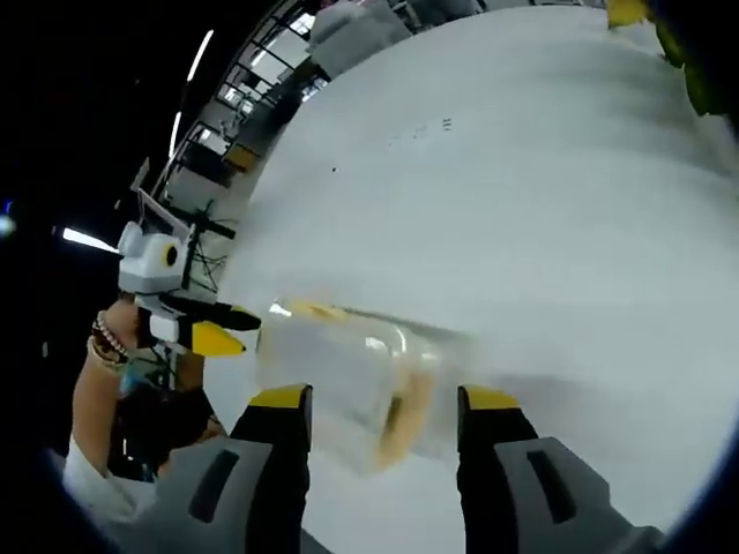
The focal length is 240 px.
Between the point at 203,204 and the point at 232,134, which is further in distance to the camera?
the point at 203,204

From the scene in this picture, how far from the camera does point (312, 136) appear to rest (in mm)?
538

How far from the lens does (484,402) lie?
8.3 cm

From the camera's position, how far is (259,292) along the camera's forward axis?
433mm

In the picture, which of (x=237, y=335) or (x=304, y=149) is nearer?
(x=237, y=335)

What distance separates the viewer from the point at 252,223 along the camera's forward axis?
0.602 metres

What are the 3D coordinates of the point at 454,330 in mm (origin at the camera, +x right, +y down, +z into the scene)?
(60, 40, 189)

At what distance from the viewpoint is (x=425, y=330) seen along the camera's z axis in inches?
8.08

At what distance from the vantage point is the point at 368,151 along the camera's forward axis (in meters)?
0.342

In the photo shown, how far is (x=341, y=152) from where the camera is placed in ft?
1.308

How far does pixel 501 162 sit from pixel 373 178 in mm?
173

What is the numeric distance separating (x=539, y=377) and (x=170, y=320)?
302 mm

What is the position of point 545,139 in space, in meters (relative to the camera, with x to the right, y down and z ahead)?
(0.166, -0.143, 0.172)

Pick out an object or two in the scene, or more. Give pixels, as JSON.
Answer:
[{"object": "container", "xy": [358, 364]}]

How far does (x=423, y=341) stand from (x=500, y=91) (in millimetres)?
324

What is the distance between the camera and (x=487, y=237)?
0.192m

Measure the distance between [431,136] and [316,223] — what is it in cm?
21.2

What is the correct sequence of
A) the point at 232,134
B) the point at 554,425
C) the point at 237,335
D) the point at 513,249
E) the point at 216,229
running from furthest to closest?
the point at 232,134, the point at 216,229, the point at 237,335, the point at 513,249, the point at 554,425
